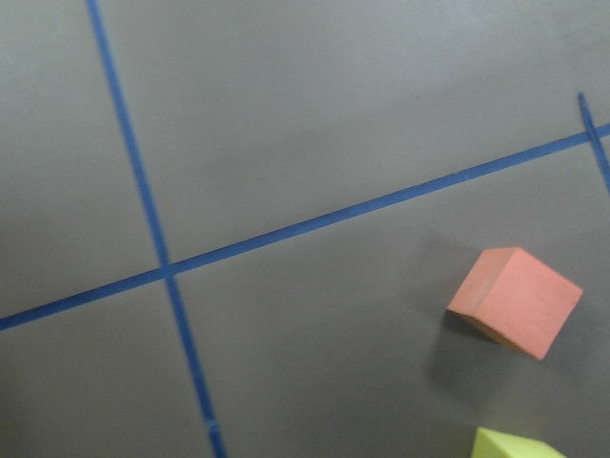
Question: What's the z-distance of the spot at <376, 60> from the camera? A rough figure will do.
Answer: about 39 centimeters

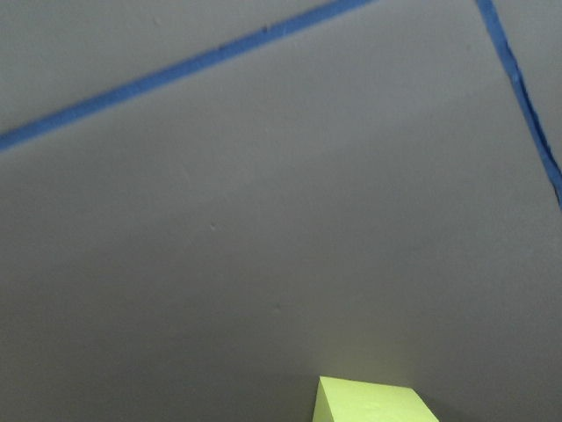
Question: What's the z-distance of the spot at <176, 253> from the camera? A rough figure will do.
Answer: about 25 centimeters

